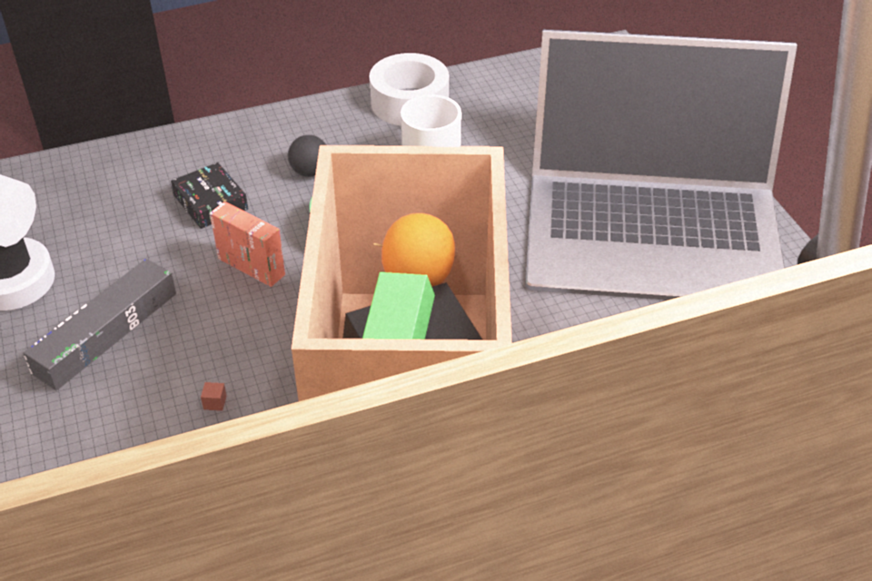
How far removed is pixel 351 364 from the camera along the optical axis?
104.7cm

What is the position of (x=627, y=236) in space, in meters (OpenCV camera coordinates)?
(0.243, -0.069, 1.447)

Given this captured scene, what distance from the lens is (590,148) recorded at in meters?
1.51

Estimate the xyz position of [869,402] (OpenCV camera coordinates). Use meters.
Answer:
(0.362, 0.094, 0.949)

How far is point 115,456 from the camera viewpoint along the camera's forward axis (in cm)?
69.6

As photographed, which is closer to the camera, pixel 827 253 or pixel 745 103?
pixel 827 253

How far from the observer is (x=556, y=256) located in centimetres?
142.3

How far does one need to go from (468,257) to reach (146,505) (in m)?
0.69

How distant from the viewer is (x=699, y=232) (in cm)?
145.4

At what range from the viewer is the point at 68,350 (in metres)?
1.28

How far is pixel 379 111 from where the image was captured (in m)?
1.64

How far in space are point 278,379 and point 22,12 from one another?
1876 millimetres

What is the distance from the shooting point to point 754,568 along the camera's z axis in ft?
3.59

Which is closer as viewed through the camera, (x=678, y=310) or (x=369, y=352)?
(x=678, y=310)

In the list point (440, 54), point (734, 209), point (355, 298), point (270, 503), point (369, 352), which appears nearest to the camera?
point (270, 503)

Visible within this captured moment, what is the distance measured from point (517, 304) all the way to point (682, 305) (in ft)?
1.96

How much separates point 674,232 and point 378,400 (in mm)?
814
